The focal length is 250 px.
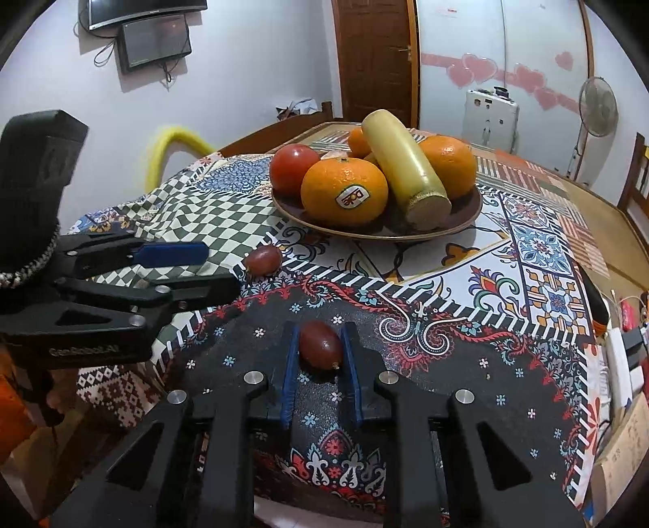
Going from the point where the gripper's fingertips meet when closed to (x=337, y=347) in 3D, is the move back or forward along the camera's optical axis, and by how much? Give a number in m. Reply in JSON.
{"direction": "back", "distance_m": 0.019}

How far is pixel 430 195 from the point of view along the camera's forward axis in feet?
0.47

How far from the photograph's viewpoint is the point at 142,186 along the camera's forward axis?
100.7cm

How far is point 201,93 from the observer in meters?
1.08

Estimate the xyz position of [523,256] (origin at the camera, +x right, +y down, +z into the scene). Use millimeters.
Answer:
(176, -11, 161)

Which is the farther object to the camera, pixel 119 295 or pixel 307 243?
pixel 307 243

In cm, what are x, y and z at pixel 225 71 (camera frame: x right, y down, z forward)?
(-58.3, -125.8, 114.7)

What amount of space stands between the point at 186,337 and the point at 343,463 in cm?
11.5

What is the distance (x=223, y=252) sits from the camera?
0.20 m

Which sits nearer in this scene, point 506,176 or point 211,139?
point 506,176

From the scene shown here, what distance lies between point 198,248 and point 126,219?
204 millimetres

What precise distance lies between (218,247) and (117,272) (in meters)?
0.12

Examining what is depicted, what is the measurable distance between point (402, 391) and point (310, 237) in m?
0.15

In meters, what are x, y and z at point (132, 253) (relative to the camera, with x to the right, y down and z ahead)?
(-0.128, -0.011, 0.139)

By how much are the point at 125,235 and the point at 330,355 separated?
17.1cm

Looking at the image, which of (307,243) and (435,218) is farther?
(307,243)

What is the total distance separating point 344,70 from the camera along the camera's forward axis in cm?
209.7

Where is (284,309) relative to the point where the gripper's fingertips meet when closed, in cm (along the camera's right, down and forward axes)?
(-2.1, -1.3, 1.9)

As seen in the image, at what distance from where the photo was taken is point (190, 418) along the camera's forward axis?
6.0 cm

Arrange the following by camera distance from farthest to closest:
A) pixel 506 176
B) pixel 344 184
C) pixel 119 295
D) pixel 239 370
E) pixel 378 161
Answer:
pixel 506 176 > pixel 378 161 > pixel 344 184 > pixel 239 370 > pixel 119 295

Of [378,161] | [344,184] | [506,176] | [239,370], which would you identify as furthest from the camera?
[506,176]

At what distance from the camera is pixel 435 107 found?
1537 mm

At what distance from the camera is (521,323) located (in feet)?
0.39

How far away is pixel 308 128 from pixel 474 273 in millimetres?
1212

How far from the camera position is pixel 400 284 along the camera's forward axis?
154 mm

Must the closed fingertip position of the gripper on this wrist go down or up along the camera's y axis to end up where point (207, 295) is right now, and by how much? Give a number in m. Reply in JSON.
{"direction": "up", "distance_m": 0.023}

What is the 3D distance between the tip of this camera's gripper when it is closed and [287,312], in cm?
2.8
